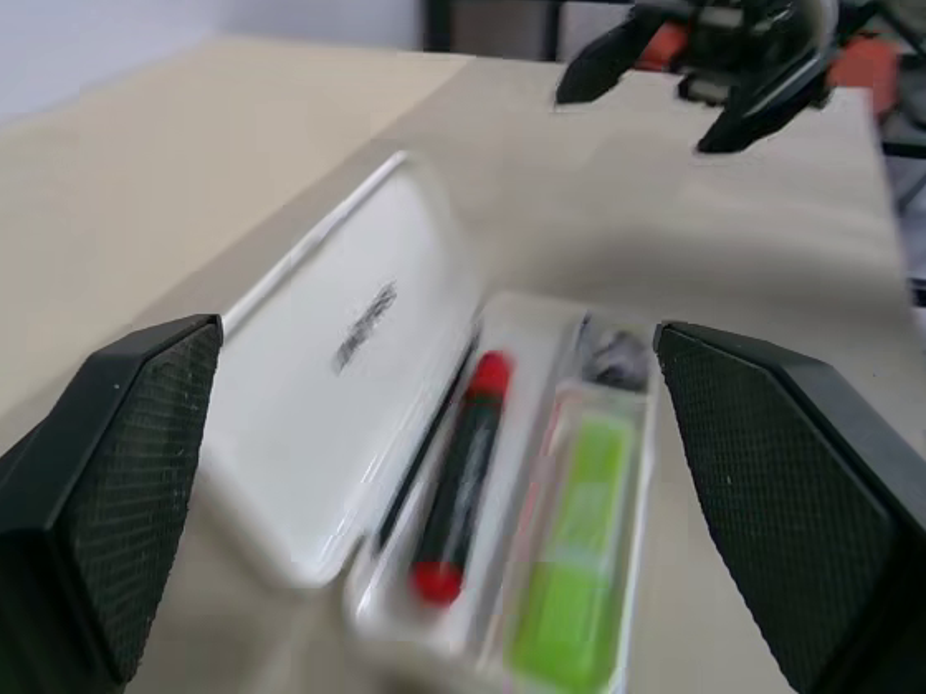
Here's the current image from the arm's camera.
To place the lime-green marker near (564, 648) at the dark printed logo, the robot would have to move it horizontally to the left in the image.
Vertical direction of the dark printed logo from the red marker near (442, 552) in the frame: up
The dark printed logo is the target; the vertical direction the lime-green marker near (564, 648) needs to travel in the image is up.
